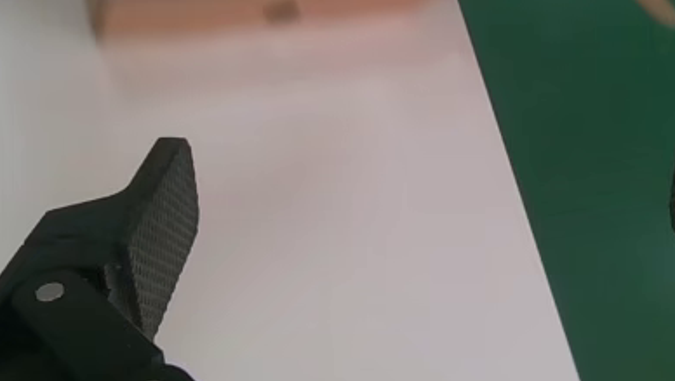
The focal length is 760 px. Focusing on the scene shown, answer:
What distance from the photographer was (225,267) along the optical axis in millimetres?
365

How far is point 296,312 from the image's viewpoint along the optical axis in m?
0.375

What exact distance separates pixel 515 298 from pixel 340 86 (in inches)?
6.15

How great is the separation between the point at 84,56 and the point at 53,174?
0.058m

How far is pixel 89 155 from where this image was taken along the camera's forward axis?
1.147 ft

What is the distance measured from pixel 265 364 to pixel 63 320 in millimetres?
276

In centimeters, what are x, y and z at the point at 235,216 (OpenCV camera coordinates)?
(-4.8, 1.2, 37.3)

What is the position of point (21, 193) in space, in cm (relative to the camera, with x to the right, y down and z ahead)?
(-13.4, 0.1, 33.4)

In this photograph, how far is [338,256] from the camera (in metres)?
0.392

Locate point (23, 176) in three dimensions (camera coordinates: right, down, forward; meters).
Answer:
(-0.134, -0.007, 0.336)

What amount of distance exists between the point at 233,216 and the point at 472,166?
14.8 cm

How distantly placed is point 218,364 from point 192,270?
0.044 metres

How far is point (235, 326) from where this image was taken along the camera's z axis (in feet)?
1.187

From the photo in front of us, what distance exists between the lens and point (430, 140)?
0.433m

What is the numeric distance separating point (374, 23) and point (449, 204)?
0.369 feet

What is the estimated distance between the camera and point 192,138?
1.219 ft

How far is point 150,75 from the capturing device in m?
0.369

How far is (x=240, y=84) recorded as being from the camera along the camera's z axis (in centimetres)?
38.9
